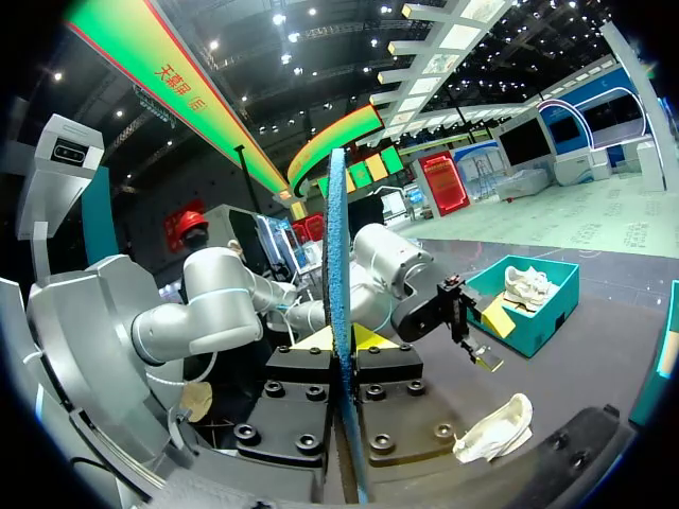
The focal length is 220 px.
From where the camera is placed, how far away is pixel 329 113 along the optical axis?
7.00m

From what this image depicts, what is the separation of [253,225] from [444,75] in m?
8.22

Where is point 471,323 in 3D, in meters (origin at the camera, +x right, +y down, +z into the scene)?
(0.465, 0.293, 0.690)

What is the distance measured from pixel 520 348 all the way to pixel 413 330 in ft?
1.49

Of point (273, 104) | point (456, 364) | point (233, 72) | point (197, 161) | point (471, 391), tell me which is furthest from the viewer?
point (197, 161)

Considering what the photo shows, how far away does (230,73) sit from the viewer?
3.89 metres

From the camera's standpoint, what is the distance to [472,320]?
685 millimetres

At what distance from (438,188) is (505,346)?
7611mm

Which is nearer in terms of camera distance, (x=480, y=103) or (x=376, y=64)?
(x=376, y=64)

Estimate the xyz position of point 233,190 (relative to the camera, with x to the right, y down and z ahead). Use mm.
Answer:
(-3805, -1852, 6967)

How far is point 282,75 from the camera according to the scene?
15.504 feet

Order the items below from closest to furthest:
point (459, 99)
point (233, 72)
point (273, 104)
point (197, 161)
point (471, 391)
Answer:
point (471, 391)
point (233, 72)
point (273, 104)
point (197, 161)
point (459, 99)

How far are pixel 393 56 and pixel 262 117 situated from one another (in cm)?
456.9

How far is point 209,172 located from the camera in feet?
21.46

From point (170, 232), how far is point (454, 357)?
8215 mm

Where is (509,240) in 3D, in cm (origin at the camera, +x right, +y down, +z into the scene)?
(270.9, -6.1, 296.1)

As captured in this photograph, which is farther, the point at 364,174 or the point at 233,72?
the point at 364,174

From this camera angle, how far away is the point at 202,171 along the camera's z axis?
6.43 m

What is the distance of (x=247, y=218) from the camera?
5.94 m

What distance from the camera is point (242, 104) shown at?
16.704 feet

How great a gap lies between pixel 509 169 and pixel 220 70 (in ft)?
30.20

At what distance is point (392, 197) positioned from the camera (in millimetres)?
8130
